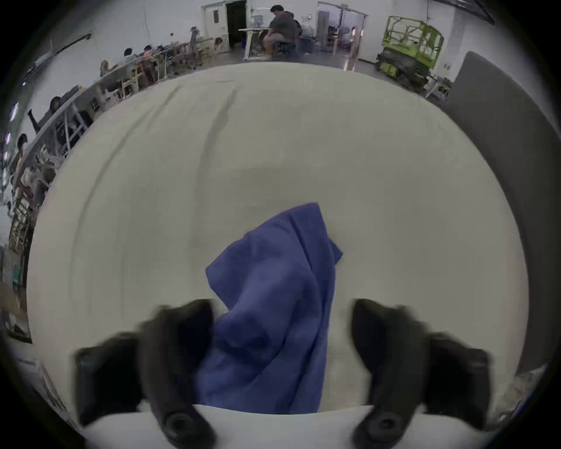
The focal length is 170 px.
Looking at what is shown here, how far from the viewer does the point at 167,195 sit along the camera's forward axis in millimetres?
150

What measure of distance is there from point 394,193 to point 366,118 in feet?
0.530

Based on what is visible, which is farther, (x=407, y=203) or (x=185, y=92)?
(x=185, y=92)

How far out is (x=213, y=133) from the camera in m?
0.184

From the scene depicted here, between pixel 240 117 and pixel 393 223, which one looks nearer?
pixel 393 223

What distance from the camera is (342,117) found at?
8.32 inches

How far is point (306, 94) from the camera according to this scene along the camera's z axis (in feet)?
0.772

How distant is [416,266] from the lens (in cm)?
12.1

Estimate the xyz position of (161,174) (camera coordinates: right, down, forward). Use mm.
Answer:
(-143, -61, 160)

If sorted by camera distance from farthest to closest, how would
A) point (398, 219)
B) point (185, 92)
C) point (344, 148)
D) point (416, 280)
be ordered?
point (185, 92), point (344, 148), point (398, 219), point (416, 280)

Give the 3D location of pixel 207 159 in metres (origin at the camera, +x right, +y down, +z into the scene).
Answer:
(-0.082, -0.073, 0.166)

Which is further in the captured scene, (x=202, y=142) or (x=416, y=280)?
(x=202, y=142)

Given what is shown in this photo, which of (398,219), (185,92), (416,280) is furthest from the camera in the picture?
(185,92)

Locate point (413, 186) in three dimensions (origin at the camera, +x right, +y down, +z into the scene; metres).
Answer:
(0.164, -0.048, 0.159)

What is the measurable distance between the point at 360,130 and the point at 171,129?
0.943 ft

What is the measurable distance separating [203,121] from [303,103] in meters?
0.160

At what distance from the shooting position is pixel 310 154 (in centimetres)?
16.9

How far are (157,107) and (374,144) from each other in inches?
17.52

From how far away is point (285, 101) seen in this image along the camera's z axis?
224 mm

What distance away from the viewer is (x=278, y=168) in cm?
15.9

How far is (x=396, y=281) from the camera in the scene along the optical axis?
117 mm

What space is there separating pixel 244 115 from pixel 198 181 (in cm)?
12.7

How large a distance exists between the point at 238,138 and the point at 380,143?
192 millimetres
